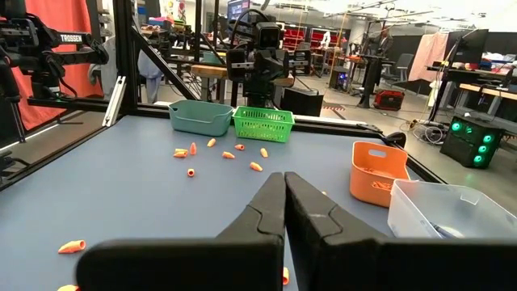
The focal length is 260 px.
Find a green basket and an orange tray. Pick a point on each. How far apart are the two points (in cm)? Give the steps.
Green basket: pixel (262, 124), depth ≈ 64.5 cm
Orange tray: pixel (380, 160), depth ≈ 54.3 cm
Offset across the image ≈ 25.4 cm
Depth offset = 64.5 - 54.3 = 10.2 cm
Distance = sqrt(offset across the image^2 + depth offset^2) = sqrt(25.4^2 + 10.2^2) = 27.4 cm
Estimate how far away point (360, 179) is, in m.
0.423
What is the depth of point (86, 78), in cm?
282.6
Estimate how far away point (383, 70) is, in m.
4.868
